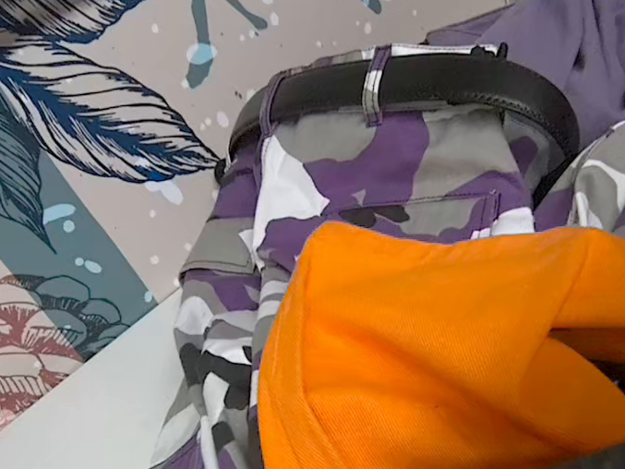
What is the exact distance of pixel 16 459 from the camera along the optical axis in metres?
0.492

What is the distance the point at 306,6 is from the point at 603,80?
33.5 centimetres

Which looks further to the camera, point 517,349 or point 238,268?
point 238,268

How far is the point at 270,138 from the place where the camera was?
50.3cm

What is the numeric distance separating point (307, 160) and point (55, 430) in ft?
0.947

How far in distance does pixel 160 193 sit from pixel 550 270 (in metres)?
0.442

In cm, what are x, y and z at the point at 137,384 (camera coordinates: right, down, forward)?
(-14.3, 11.7, 50.4)

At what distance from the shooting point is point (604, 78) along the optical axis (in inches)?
17.79

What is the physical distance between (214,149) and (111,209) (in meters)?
0.118

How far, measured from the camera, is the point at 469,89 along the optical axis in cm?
40.5

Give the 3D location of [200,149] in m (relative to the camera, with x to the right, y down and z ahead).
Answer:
(-0.110, -0.075, 0.648)

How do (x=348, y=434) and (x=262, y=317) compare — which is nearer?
(x=348, y=434)

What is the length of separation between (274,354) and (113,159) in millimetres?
363

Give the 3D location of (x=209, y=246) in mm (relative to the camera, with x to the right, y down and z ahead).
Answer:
(-86, 12, 530)

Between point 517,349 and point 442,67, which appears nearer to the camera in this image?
point 517,349

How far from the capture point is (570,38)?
47.6cm

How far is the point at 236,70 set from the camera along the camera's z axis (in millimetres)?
657

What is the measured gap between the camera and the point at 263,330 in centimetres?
34.7

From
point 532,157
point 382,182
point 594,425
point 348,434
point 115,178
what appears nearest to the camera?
point 594,425

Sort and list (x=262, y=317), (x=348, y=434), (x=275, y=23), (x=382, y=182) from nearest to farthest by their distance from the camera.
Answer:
(x=348, y=434), (x=262, y=317), (x=382, y=182), (x=275, y=23)

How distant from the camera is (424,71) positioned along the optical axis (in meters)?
0.424

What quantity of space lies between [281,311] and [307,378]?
0.056 meters

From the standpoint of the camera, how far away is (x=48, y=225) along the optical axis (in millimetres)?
582
